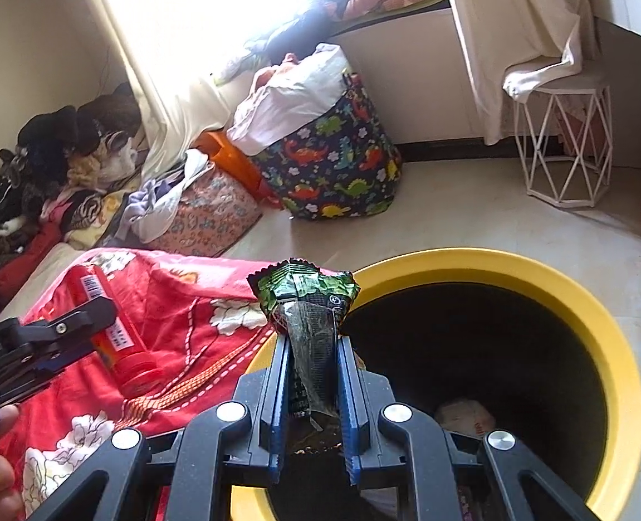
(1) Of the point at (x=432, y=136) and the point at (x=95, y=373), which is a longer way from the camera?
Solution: The point at (x=432, y=136)
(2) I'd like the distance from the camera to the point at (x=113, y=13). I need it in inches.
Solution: 45.0 inches
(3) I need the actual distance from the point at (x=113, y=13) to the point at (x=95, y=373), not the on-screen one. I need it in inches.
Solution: 69.9 inches
